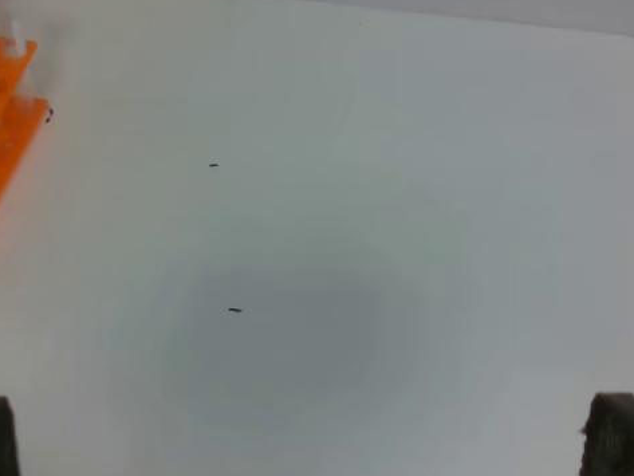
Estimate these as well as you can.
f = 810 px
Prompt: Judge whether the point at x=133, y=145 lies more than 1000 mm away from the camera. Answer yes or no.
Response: No

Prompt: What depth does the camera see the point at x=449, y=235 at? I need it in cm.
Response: Approximately 53.9 cm

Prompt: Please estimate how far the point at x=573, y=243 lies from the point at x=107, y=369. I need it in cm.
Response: Approximately 30.8 cm

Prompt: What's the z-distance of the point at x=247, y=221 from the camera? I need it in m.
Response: Approximately 0.527 m

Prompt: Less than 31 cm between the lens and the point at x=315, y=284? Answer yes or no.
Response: No

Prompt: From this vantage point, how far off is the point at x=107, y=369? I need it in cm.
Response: Approximately 44.0 cm

